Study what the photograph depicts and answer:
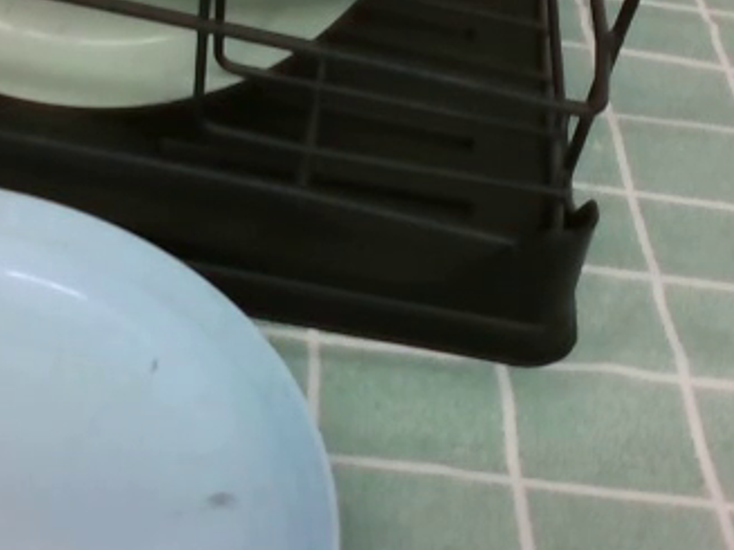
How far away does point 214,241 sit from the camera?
35.1cm

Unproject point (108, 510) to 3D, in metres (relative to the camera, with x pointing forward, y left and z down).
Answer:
(0.297, 0.057, 0.052)

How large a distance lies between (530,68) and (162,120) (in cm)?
13.0

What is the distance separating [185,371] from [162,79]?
0.09 m

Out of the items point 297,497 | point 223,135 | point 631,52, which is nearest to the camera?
point 297,497

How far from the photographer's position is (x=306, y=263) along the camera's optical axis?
13.87 inches

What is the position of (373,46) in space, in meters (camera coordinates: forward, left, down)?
(0.432, -0.002, -0.073)

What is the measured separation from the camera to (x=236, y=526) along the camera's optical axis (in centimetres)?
29.9

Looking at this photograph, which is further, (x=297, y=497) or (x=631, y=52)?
(x=631, y=52)

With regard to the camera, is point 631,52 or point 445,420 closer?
point 445,420

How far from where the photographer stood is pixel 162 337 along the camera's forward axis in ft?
1.07

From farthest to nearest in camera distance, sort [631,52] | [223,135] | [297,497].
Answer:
[631,52] > [223,135] > [297,497]

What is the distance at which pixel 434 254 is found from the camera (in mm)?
365

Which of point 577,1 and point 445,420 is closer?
point 445,420

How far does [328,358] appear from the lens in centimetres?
34.3

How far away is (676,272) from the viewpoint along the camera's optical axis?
15.48 inches

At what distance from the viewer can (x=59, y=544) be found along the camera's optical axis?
11.36 inches

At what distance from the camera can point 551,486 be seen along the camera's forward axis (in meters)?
0.33

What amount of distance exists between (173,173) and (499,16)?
15.1 centimetres

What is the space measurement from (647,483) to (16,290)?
160mm

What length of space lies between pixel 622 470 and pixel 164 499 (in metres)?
0.11

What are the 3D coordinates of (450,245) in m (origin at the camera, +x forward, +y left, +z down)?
(0.368, -0.022, -0.008)

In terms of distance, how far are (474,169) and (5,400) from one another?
0.511 ft
